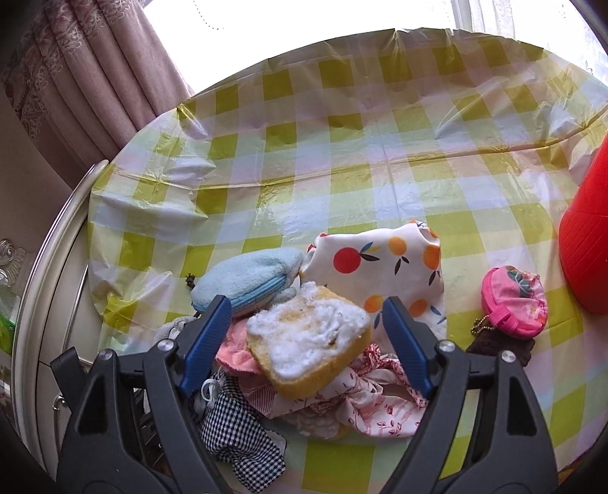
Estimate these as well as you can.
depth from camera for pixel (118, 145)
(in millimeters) Roughly 308 mm.
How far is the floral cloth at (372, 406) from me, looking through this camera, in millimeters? The depth is 112 mm.
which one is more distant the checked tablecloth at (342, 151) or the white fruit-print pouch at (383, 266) The checked tablecloth, I'd say.
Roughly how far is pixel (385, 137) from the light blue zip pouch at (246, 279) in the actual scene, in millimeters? 290 mm
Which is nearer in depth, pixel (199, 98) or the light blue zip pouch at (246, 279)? The light blue zip pouch at (246, 279), I think.
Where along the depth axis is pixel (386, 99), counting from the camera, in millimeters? It's about 334 mm away.
